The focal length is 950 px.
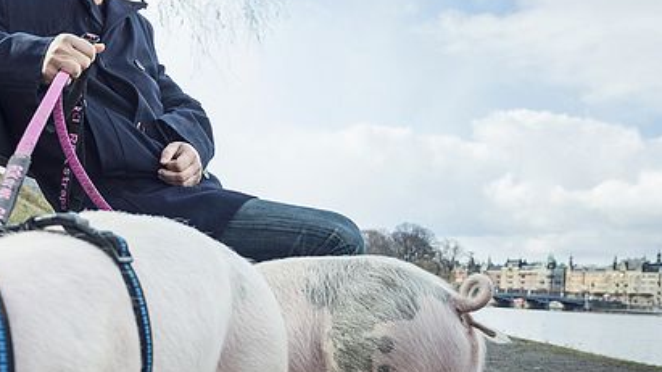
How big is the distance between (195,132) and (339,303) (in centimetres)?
116

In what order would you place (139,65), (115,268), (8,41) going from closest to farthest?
(115,268) → (8,41) → (139,65)

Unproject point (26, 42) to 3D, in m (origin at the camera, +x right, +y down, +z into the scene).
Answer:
(-0.96, -0.45, 2.96)

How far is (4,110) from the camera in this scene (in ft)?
11.2

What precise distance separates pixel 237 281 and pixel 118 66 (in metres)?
1.52

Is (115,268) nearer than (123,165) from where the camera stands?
Yes

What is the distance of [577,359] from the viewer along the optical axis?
13.6 meters

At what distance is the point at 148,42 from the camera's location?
3.88m

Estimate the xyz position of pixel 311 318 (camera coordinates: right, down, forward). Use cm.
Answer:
(-6, 40, 291)

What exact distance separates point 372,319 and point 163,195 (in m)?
1.01

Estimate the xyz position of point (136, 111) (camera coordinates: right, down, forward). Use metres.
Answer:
(-0.74, -0.28, 3.54)

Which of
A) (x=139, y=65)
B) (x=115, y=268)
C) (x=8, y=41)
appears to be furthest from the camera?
(x=139, y=65)

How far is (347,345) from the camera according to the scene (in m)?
2.82

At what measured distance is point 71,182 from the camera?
129 inches

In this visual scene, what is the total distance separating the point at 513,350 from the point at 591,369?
93.4 inches

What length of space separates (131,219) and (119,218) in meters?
0.03

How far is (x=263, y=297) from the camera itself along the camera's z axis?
2380mm

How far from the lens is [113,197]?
3414 mm

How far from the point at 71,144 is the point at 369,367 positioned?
3.87ft

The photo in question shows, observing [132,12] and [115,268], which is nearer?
[115,268]

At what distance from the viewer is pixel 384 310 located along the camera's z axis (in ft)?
9.43

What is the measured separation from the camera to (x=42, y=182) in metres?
3.42
